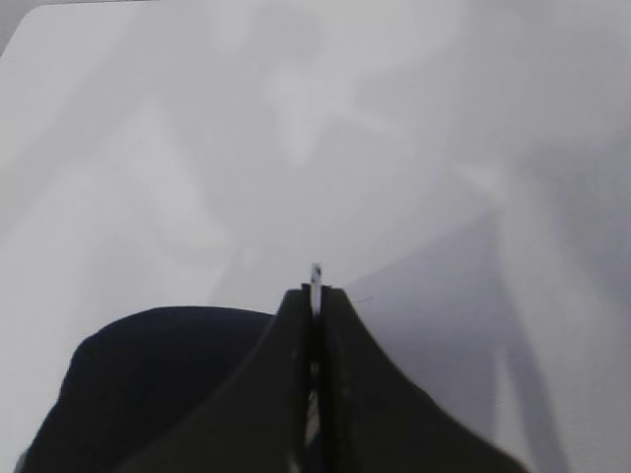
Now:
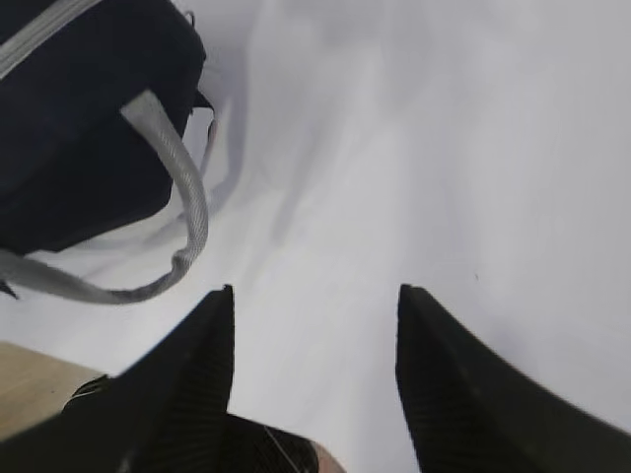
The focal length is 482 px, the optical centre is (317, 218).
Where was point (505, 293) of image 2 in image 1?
out of view
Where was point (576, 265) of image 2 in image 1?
out of view
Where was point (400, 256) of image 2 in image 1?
out of view
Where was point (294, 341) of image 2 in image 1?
out of view
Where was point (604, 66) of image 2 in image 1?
out of view
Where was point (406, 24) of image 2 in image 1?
out of view
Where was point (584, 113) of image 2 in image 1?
out of view
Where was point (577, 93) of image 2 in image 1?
out of view
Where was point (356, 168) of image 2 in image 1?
out of view
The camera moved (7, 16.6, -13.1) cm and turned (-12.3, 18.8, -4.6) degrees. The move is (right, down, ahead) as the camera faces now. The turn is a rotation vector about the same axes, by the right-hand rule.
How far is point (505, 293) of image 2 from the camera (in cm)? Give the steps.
Match in image 1: out of view, so can't triangulate
Estimated depth ≈ 41.0 cm
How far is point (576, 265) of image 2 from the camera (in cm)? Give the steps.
Match in image 1: out of view, so can't triangulate
Estimated depth ≈ 41.1 cm
